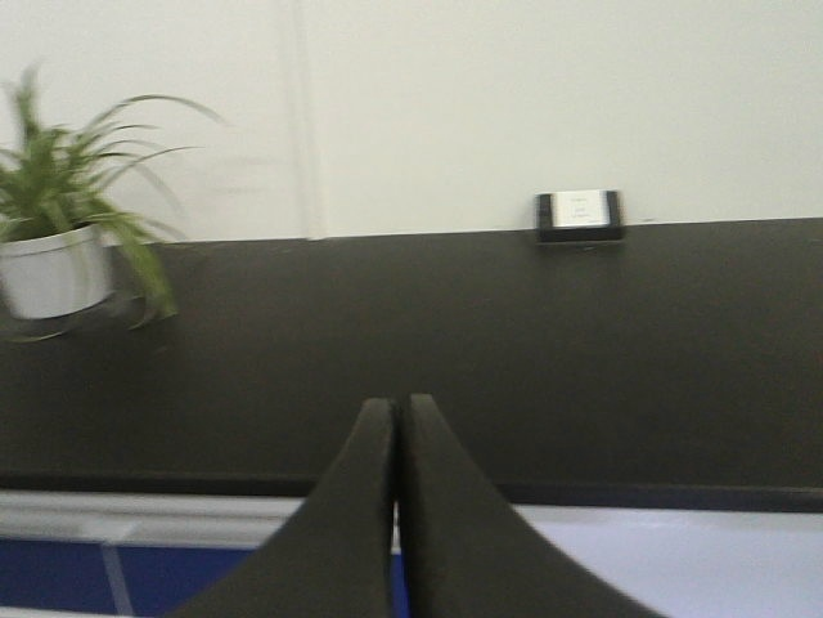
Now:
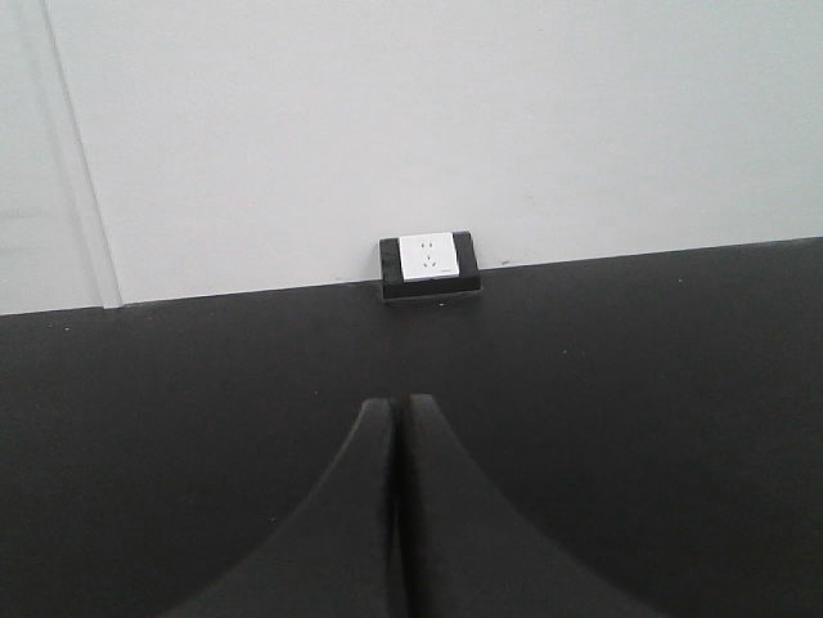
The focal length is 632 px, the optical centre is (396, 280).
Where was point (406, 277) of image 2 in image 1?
[559, 225]
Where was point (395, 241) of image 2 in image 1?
[550, 196]
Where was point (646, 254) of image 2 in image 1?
[784, 218]
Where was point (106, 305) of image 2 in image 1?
[315, 237]
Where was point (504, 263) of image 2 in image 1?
[649, 220]
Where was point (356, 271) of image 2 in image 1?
[515, 220]
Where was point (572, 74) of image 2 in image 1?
[725, 52]
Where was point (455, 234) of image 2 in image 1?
[605, 192]
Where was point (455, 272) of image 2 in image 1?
[603, 223]
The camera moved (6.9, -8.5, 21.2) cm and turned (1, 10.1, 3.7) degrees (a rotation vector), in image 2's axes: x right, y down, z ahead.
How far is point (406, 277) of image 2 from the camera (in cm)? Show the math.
Match in image 1: (559, 225)
Lens distortion: small
With the camera's turn undone = (559, 225) rotated by (-1, -10.1, -3.7) degrees = (441, 231)
Parallax in y = 231 − 277 = -46 px
Pixels from centre = 231 − 280 = -49 px
Depth = (focal length × move down − pixels from centre × move ahead) / parallax = (632 × (-8.5) − (-49) × 21.2) / (-46) = (-5372 − (-1038.8)) / (-46) = -4333.2 / (-46) = 94.2 cm
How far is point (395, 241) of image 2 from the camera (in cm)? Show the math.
Match in image 1: (550, 196)
Lens distortion: small
With the camera's turn undone = (550, 196) rotated by (-1, -10.1, -3.7) degrees = (430, 203)
Parallax in y = 203 − 241 = -38 px
Pixels from centre = 203 − 280 = -77 px
Depth = (focal length × move down − pixels from centre × move ahead) / parallax = (632 × (-8.5) − (-77) × 21.2) / (-38) = (-5372 − (-1632.4)) / (-38) = -3739.6 / (-38) = 98.4 cm
